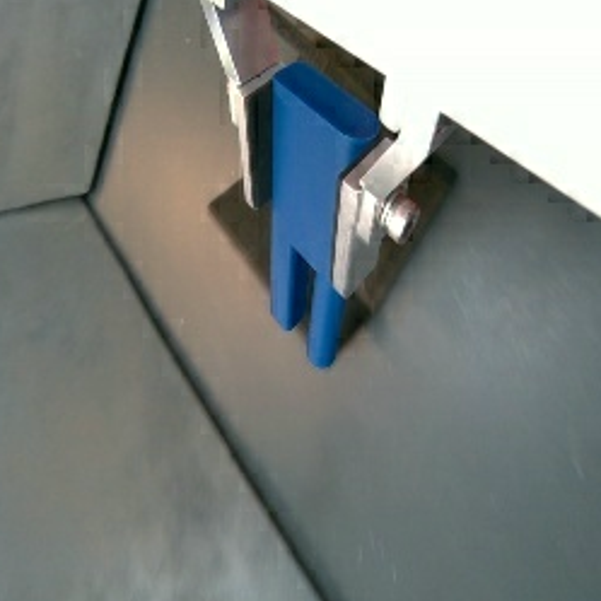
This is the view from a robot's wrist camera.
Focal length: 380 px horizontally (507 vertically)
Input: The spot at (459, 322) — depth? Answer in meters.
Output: 0.217 m
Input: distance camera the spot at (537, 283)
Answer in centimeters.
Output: 19.6 cm
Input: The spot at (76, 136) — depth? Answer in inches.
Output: 14.4 in
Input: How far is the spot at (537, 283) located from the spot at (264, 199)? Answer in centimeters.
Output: 14.6 cm
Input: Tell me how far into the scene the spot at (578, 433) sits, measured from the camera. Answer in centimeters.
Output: 19.2 cm
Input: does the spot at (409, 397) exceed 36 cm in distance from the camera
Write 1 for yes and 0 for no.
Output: 0
